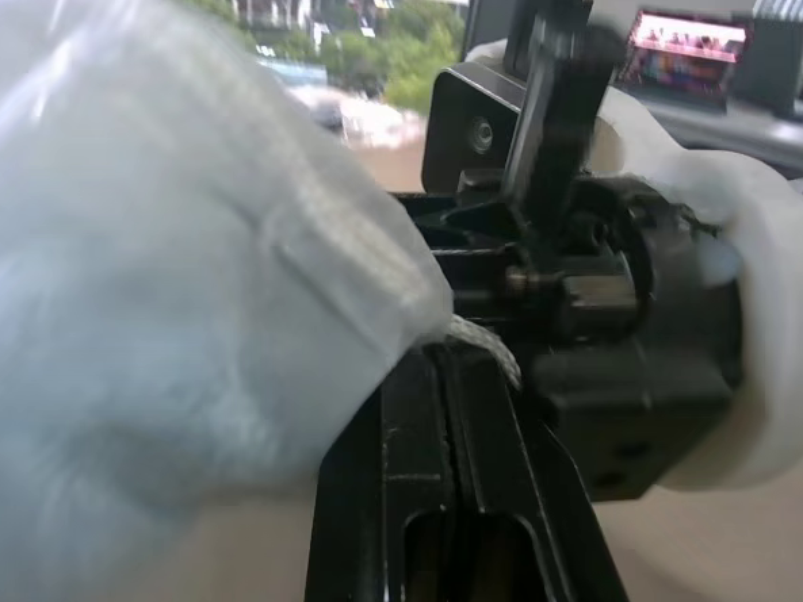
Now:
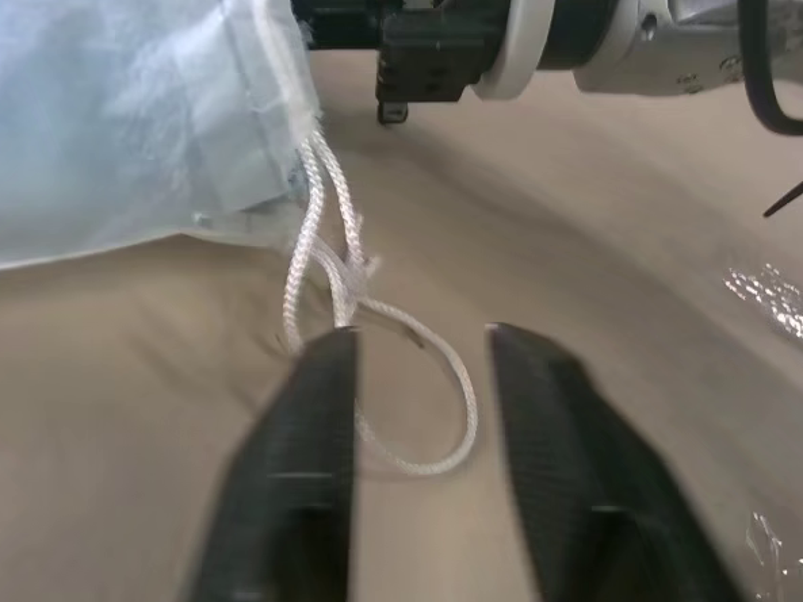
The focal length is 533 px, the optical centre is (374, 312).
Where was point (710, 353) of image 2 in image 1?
out of view
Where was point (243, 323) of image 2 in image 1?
out of view
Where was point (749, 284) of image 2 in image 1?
out of view
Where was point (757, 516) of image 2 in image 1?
out of view
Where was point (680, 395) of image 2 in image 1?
out of view
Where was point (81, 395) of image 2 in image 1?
out of view
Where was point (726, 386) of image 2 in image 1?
out of view
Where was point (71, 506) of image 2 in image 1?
out of view
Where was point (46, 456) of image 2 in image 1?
out of view
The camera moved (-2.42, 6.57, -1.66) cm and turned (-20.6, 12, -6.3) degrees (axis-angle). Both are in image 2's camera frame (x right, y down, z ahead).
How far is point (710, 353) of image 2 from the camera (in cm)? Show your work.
Match in image 1: out of view, so can't triangulate
Estimated depth: about 20.8 cm
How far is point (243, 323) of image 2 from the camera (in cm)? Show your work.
Match in image 1: out of view, so can't triangulate
Estimated depth: about 13.7 cm
